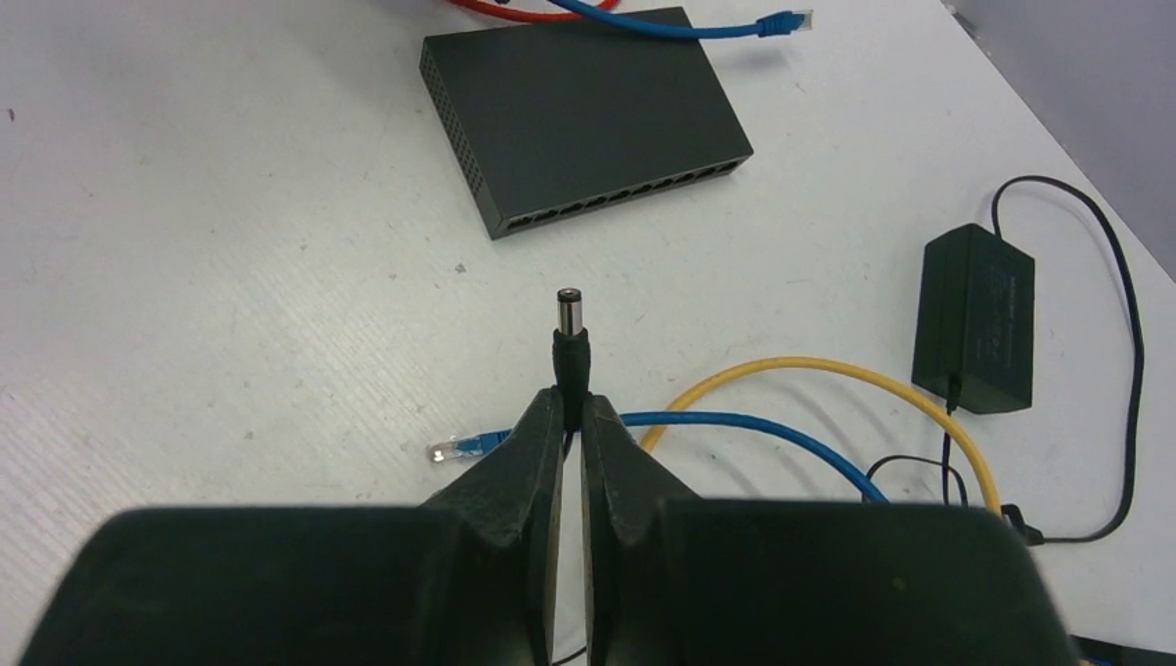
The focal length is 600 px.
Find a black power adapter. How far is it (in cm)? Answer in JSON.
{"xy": [974, 333], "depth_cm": 35.0}
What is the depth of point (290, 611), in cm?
3.0
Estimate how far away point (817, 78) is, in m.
0.41
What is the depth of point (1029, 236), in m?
0.45
